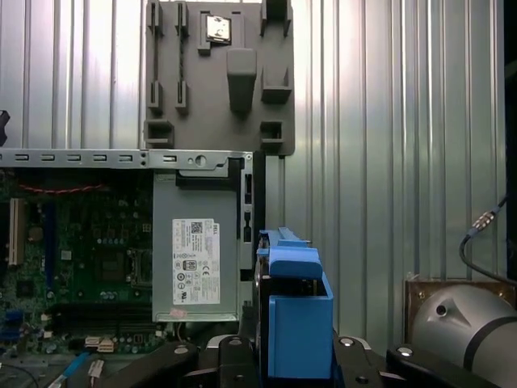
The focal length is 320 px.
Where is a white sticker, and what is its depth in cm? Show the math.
Position in the image: (196, 272)
Edges: (195, 219), (196, 304)
Apparent size = sqrt((196 - 195)^2 + (304 - 219)^2) = 85 px
True size: about 7.7 cm
Depth = focal length * true size / apparent size = 320 * 7.7 / 85 = 29.0 cm
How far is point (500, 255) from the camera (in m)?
0.47
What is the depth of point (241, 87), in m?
0.35
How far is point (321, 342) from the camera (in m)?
0.10
